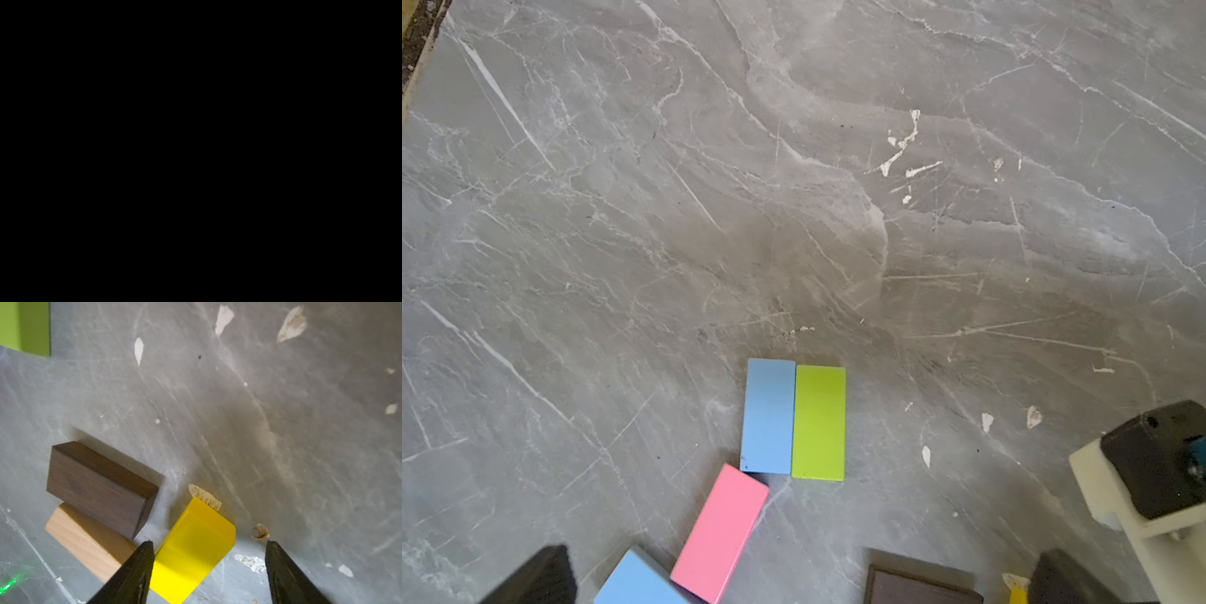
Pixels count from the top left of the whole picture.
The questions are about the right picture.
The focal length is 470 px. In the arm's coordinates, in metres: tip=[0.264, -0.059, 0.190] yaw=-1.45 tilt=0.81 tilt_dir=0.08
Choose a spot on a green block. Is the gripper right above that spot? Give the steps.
Green block: at (819, 422)
Spot straight below the gripper: (777, 517)
Error right in the picture: about 0.023 m
Error up in the picture: about 0.049 m
Picture right, in the arm's axes = (cos(yaw), sin(yaw)) = (cos(-1.45), sin(-1.45)) = (0.121, -0.993)
Picture up, in the arm's axes = (-sin(yaw), cos(yaw)) = (0.993, 0.121)
Move = error right * picture right + error up * picture up = 0.023 * (0.121, -0.993) + 0.049 * (0.993, 0.121) = (0.051, -0.017) m
Goal = tip + move = (0.264, -0.059) + (0.051, -0.017) = (0.315, -0.076) m
Distance to move = sqrt(0.051^2 + (-0.017)^2) = 0.054 m
Lined up (within 0.02 m)? 0.054 >= 0.02, so no
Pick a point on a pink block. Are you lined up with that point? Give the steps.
Pink block: at (720, 532)
Spot straight below the gripper: (777, 517)
Error right in the picture: about -0.031 m
Error up in the picture: about -0.006 m
Picture right, in the arm's axes = (cos(yaw), sin(yaw)) = (cos(-1.45), sin(-1.45)) = (0.121, -0.993)
Picture up, in the arm's axes = (-sin(yaw), cos(yaw)) = (0.993, 0.121)
Move = error right * picture right + error up * picture up = -0.031 * (0.121, -0.993) + (-0.006) * (0.993, 0.121) = (-0.010, 0.030) m
Goal = tip + move = (0.264, -0.059) + (-0.010, 0.030) = (0.254, -0.029) m
Distance to move = sqrt((-0.010)^2 + 0.030^2) = 0.032 m
Lined up (within 0.02 m)? 0.032 >= 0.02, so no
